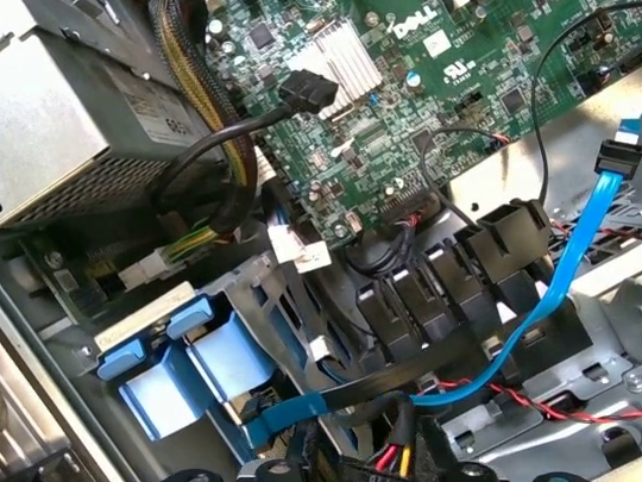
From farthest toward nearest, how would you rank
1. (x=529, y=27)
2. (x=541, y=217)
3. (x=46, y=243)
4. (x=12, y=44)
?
(x=529, y=27), (x=541, y=217), (x=46, y=243), (x=12, y=44)

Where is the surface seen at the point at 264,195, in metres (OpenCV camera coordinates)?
(-0.031, -0.024, 0.255)

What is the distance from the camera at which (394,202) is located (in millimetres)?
297

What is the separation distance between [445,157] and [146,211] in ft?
0.601

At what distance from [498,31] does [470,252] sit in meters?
0.145

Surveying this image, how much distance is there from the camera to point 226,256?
28.7 centimetres

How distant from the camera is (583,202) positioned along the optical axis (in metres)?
0.301

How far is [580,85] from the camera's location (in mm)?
281

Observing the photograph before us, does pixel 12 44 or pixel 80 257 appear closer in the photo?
pixel 12 44

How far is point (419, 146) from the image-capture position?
293 millimetres

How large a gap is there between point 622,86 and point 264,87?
0.736 ft

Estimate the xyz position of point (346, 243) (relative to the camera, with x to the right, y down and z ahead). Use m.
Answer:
(0.017, 0.002, 0.304)

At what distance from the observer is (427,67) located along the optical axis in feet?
0.940

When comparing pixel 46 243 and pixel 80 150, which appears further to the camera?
pixel 46 243

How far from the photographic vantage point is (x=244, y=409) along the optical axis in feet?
0.593

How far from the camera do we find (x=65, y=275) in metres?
0.195

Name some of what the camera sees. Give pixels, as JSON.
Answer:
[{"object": "blue data cable", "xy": [565, 270]}]

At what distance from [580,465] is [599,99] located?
226 mm
